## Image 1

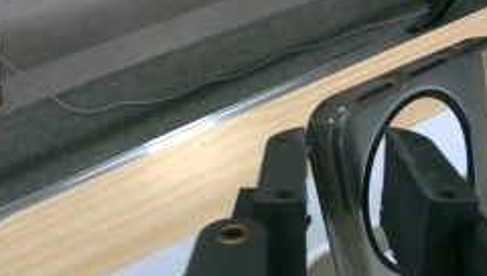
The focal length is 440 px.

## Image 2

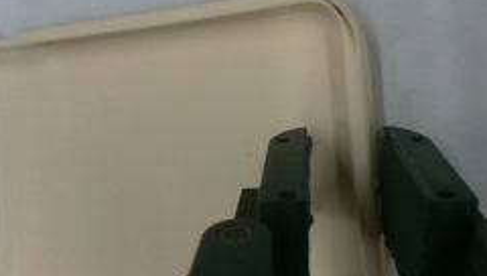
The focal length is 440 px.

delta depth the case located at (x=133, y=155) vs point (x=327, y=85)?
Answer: 2 cm
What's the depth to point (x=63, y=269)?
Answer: 14 cm
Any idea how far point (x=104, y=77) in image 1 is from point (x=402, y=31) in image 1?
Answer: 103 cm
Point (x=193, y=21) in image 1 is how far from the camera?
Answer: 172 cm
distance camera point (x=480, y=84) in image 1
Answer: 12 cm
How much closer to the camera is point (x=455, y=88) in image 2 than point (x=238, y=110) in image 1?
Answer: 124 cm
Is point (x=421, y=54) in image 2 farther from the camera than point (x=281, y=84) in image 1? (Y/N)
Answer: N
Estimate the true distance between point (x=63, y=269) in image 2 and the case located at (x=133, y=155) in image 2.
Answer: 4 cm
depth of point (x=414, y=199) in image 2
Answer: 7 cm
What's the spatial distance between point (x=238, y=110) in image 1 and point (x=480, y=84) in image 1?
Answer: 123 cm
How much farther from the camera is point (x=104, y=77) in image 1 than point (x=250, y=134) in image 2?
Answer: 147 cm
